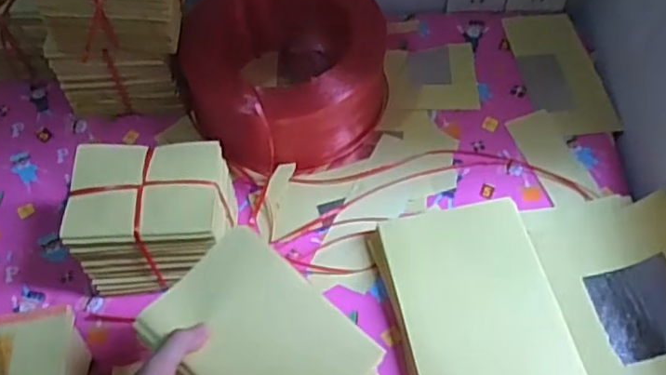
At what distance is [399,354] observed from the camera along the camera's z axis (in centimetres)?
68.0

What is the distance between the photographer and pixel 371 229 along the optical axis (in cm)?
75.3

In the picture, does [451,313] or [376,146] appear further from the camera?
[376,146]

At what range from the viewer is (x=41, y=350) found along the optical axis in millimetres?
573

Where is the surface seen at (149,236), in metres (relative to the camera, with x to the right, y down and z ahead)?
(-0.189, 0.051, 0.627)

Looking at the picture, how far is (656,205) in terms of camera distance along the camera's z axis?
2.353ft

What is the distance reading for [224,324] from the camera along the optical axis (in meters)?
0.492

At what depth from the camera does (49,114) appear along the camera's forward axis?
0.860 m

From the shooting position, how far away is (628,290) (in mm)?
687

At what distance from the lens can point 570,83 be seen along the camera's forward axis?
0.877 m

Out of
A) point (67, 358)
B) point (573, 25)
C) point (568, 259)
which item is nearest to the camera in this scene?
point (67, 358)

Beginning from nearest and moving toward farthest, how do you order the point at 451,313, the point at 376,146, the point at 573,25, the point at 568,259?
the point at 451,313 < the point at 568,259 < the point at 376,146 < the point at 573,25

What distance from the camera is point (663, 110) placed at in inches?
29.55

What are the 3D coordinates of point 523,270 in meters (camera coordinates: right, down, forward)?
(0.203, 0.089, 0.678)

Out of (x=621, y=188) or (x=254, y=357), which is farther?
(x=621, y=188)

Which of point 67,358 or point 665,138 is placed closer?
point 67,358

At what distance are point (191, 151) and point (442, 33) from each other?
17.76 inches

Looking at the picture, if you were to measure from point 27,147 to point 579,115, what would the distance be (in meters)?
0.743

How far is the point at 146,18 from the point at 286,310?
401 millimetres

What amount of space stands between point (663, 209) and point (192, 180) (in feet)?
1.695

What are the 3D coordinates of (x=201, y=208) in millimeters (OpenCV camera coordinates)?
(-136, 22, 633)

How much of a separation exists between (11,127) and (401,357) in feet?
1.994

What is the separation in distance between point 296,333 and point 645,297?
0.401 metres
